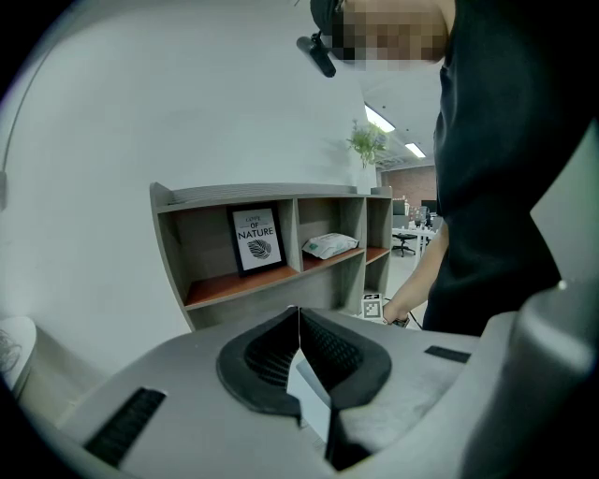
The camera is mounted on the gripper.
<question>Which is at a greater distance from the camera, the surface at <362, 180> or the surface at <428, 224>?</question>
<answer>The surface at <428, 224>.</answer>
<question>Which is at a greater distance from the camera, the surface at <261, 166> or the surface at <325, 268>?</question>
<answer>The surface at <325, 268>.</answer>
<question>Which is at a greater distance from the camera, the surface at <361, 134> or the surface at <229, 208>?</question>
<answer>The surface at <361, 134>.</answer>
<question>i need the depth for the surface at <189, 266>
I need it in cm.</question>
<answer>34.2 centimetres.</answer>
